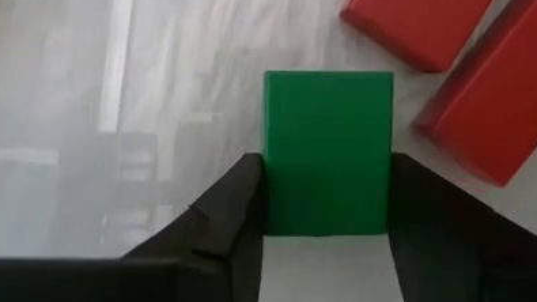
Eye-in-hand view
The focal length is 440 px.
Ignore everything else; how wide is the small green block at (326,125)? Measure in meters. 0.028 meters
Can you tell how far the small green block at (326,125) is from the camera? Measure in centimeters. 9.8 centimeters
